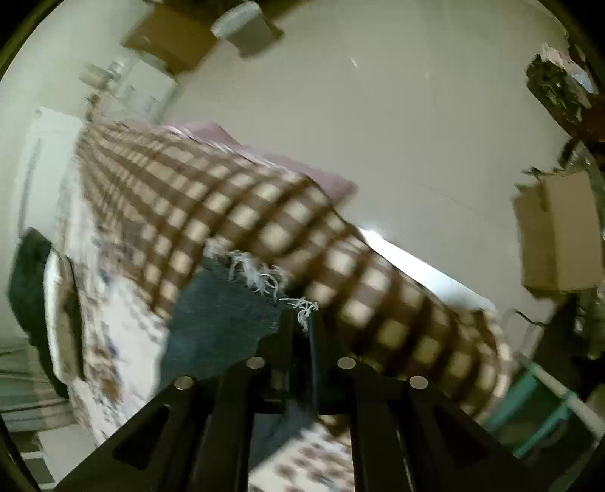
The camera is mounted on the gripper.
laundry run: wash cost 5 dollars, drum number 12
How much distance separates the camera from the point at <119, 286> in centimeters? No need to be exact. Digits only.

21

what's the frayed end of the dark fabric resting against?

the brown and cream fabric

Work out how far the point at <177, 164> is from the camera's viewpoint. (in centimeters) No need to be exact. Digits only.

21

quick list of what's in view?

A bed with a floral sheet, a checked cloth, dark blue-grey fabric with a frayed edge, cardboard boxes, a bin, a tiled floor and the black gripper.

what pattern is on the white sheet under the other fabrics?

floral print

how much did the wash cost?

The wash cost 5 dollars.

Work out whether the point at <136, 140> or the point at <193, 302> is the more distant one.

point at <136, 140>

which is nearer, the checked cloth at <265, 227> or the point at <104, 220>

checked cloth at <265, 227>

